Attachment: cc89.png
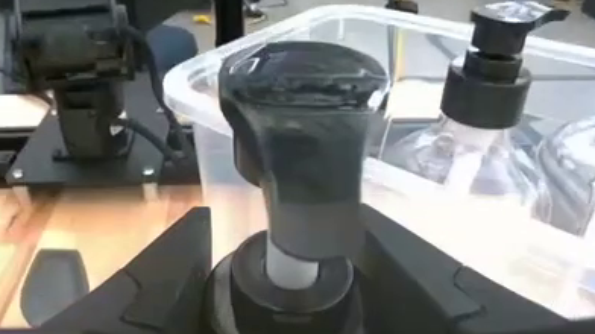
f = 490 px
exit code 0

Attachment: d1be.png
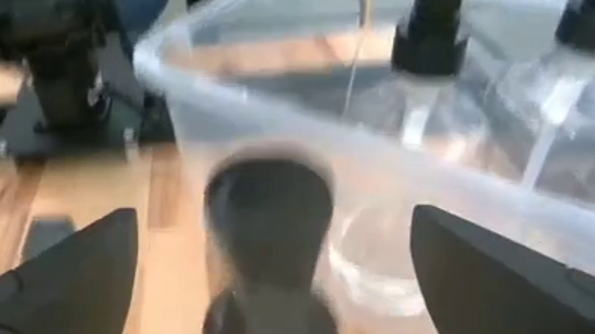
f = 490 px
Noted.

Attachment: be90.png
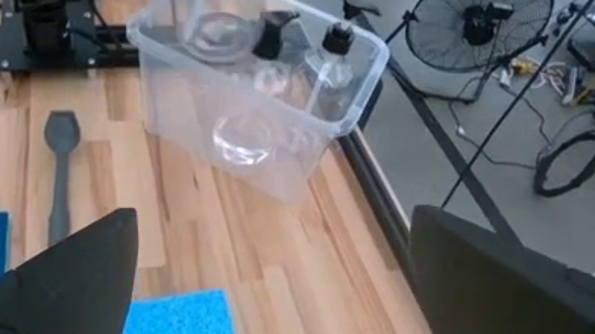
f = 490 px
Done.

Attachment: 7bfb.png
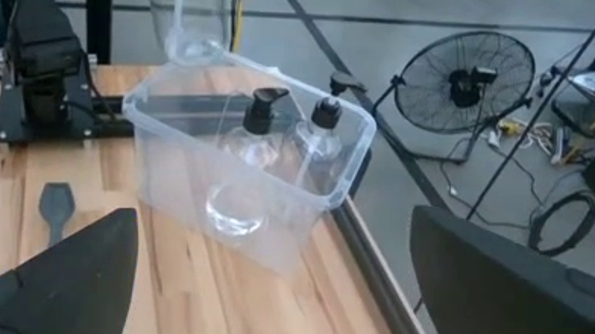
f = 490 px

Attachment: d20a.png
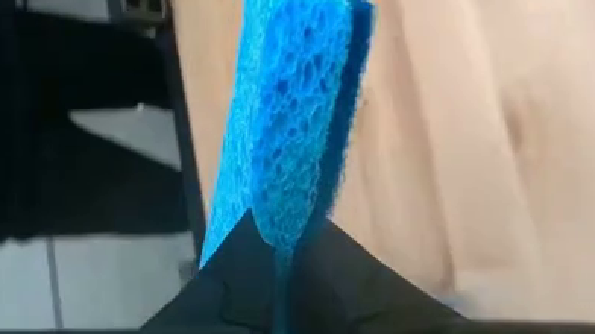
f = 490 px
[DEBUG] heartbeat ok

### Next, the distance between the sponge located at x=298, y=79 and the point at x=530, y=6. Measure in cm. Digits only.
24

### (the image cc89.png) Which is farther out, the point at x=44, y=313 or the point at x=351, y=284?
point at x=44, y=313

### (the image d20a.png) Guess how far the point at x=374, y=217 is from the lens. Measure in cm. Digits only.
33

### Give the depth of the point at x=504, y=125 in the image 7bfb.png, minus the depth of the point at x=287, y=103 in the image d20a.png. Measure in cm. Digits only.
251

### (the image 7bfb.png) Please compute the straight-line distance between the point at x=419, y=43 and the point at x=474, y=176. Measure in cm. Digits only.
119

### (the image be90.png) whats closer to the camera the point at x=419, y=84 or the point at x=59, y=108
point at x=59, y=108

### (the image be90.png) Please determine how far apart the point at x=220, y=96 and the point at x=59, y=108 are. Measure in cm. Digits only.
23

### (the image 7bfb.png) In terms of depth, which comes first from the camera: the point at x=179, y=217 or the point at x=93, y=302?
point at x=93, y=302

